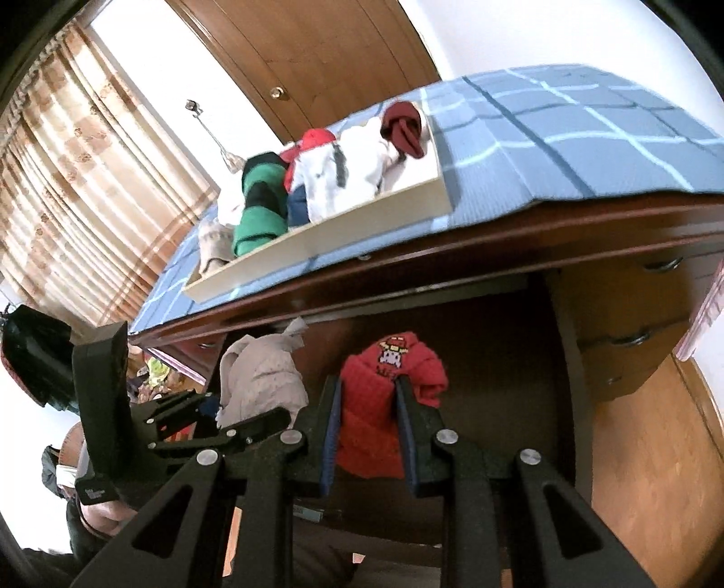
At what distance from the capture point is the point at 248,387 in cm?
18.6

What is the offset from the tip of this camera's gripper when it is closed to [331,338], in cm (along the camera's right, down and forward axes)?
(-4.7, 0.1, 24.8)

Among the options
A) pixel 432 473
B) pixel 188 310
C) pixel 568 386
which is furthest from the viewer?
pixel 188 310

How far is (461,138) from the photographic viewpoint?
23.5 centimetres

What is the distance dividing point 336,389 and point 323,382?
0.797 feet

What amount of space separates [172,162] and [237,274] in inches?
52.94

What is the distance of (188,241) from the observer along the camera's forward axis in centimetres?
60.1

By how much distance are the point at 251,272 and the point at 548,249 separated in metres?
0.243

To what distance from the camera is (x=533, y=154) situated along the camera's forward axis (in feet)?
0.529

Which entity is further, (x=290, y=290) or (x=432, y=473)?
(x=290, y=290)

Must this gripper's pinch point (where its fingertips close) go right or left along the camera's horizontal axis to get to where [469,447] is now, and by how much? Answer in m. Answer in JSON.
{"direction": "right", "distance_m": 0.030}

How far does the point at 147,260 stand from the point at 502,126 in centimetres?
187.4

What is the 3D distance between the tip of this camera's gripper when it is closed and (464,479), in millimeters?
75

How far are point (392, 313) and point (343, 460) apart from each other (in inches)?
9.63

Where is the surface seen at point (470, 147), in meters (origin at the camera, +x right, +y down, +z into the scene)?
(0.099, -0.154, 0.215)

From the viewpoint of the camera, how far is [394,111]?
0.241m

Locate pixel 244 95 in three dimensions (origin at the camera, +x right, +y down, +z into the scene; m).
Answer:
(-0.588, -1.058, 0.957)

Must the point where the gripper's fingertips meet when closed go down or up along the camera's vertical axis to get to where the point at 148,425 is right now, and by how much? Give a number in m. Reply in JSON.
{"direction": "down", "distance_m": 0.039}

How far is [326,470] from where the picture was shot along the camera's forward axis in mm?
72

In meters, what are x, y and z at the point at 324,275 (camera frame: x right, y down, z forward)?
(-0.030, -0.027, 0.208)

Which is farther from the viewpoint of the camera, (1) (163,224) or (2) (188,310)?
(1) (163,224)

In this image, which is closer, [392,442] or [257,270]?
[392,442]

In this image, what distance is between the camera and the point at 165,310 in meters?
0.383

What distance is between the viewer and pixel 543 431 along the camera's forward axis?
0.182 metres

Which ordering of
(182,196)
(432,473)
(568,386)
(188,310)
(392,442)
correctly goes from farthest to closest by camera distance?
(182,196) → (188,310) → (568,386) → (392,442) → (432,473)

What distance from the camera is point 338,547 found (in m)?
0.136

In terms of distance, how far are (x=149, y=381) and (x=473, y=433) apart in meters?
2.476
